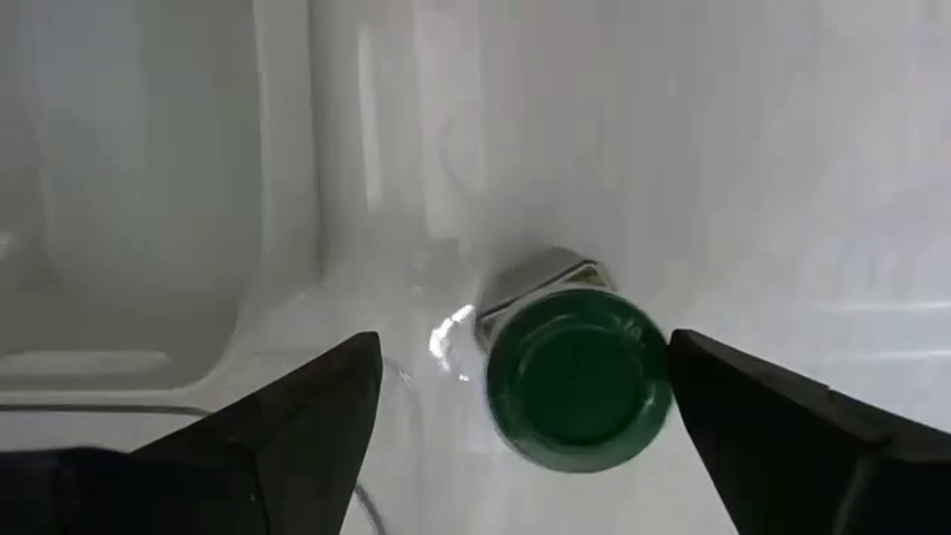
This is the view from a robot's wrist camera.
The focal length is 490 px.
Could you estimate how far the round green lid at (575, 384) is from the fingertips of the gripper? ~13 mm
